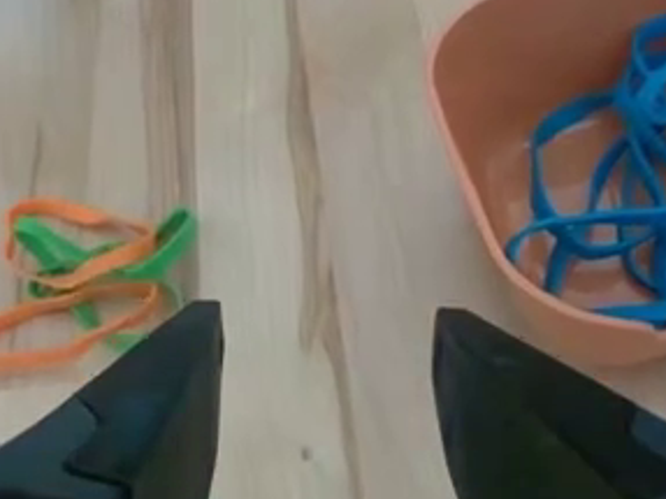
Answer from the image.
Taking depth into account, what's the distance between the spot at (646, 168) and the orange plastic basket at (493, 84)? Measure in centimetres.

About 5.0 cm

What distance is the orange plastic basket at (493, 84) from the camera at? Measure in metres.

About 0.234 m

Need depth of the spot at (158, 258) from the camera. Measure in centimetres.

About 25.3 cm

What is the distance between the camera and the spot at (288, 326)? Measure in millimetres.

About 246 mm

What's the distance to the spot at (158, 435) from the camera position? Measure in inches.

About 2.6 in

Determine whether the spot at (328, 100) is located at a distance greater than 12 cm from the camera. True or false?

True

